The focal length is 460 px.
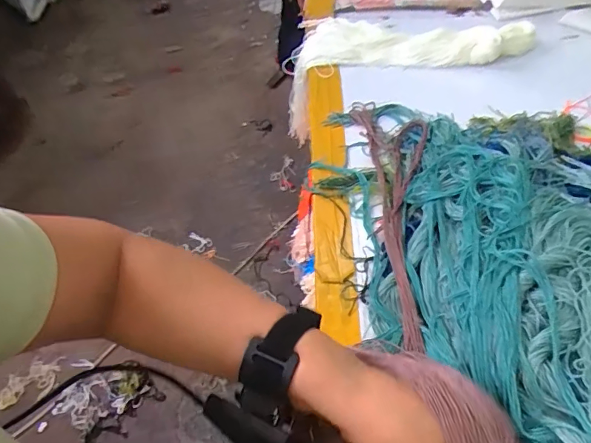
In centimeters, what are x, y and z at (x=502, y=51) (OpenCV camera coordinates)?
(30.3, -24.7, 67.0)

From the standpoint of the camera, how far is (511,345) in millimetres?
332

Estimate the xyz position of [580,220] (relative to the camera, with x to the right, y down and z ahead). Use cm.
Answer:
(22.6, -0.1, 35.5)

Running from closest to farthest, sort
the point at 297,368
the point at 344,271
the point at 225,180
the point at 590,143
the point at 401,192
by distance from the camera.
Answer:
the point at 297,368 < the point at 344,271 < the point at 401,192 < the point at 590,143 < the point at 225,180

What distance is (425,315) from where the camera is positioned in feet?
1.288

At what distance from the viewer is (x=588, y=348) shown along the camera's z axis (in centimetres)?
31.2

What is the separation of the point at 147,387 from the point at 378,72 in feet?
2.689

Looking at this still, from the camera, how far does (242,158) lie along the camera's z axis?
57.27 inches

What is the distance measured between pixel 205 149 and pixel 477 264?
1.277 m

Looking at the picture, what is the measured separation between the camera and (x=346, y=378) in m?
0.293

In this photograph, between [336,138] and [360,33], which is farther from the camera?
[360,33]

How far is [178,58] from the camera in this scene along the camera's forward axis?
1.837m

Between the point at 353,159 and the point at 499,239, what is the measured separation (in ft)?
0.733

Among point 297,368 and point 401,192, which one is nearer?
point 297,368

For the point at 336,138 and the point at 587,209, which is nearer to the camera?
the point at 587,209

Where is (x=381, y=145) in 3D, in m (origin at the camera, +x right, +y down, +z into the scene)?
(0.103, -0.091, 0.554)

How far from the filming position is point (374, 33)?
698 millimetres

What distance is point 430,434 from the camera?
0.269 metres

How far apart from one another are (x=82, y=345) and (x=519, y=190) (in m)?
1.005

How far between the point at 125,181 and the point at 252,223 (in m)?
0.532

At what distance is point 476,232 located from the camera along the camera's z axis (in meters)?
0.389

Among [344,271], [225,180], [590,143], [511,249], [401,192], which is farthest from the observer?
[225,180]

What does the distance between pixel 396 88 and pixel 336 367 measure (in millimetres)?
486
